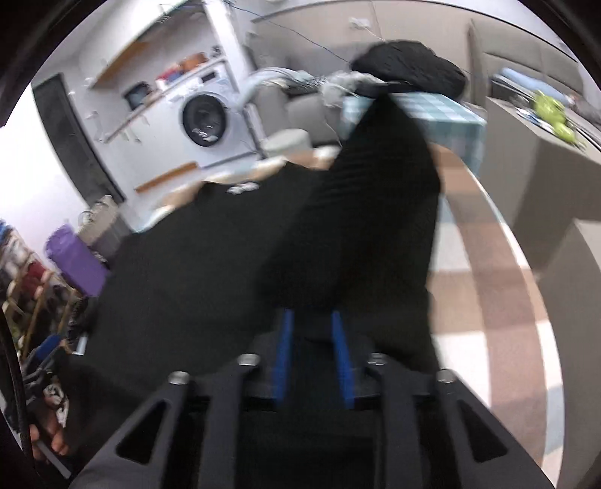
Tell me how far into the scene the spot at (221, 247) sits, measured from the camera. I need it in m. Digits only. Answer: 0.312
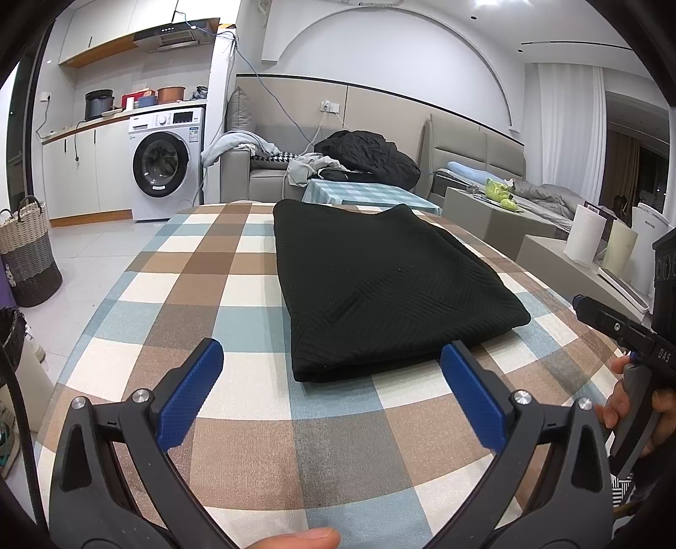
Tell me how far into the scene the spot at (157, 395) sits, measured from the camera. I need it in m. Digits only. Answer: 0.064
